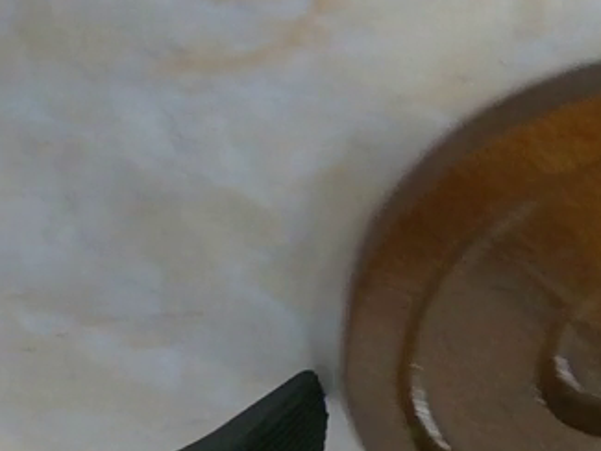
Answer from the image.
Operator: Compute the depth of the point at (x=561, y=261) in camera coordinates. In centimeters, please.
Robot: about 12.5 centimeters
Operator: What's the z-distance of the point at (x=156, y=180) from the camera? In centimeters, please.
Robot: about 13.4 centimeters
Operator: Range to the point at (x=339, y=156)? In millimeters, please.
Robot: about 128 millimeters
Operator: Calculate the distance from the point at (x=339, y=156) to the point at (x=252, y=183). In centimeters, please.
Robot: about 1.5 centimeters
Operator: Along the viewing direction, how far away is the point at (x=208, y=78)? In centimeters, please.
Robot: about 12.4 centimeters
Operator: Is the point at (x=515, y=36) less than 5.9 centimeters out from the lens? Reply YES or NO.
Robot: NO
